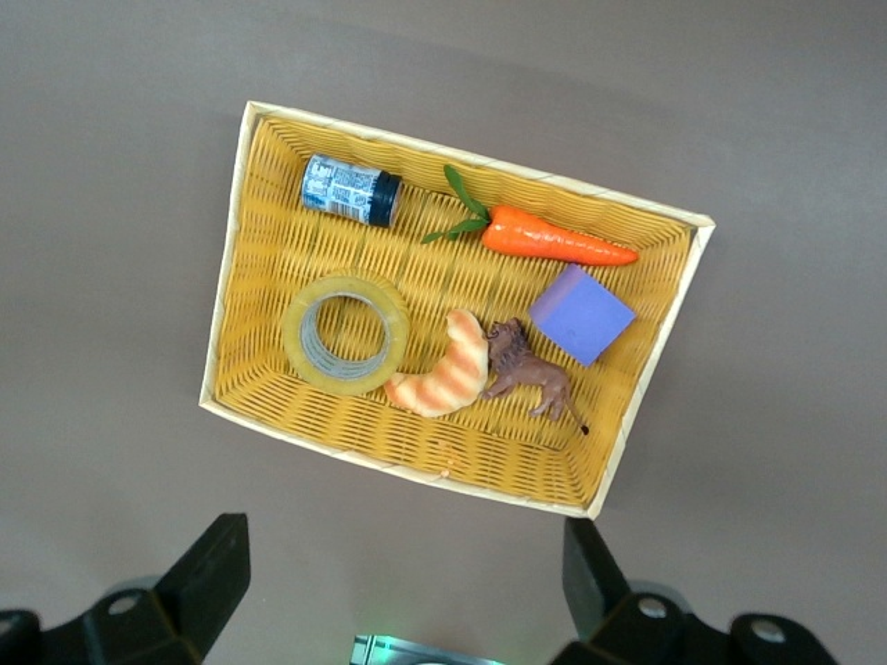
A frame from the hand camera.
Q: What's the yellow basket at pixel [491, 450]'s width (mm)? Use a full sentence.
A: The true width of the yellow basket at pixel [491, 450] is 382 millimetres.
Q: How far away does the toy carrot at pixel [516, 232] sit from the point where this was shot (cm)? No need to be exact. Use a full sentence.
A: The estimated depth of the toy carrot at pixel [516, 232] from the camera is 47 centimetres.
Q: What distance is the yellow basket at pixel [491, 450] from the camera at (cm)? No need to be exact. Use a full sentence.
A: Seen from the camera, the yellow basket at pixel [491, 450] lies at a depth of 53 centimetres.
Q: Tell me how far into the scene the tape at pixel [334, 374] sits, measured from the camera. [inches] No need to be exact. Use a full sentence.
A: In camera coordinates, the tape at pixel [334, 374] has a depth of 20 inches.
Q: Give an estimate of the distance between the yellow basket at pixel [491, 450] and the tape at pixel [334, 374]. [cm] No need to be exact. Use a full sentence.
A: Going straight from the yellow basket at pixel [491, 450] to the tape at pixel [334, 374] covers 17 centimetres.
